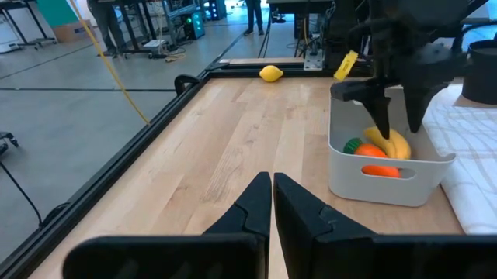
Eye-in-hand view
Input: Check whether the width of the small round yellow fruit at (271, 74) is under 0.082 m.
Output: Yes
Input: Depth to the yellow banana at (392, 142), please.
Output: 38.1 cm
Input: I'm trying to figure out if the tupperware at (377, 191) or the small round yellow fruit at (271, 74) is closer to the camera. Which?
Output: The tupperware
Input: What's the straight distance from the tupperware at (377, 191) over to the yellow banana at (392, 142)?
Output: 10.3 cm
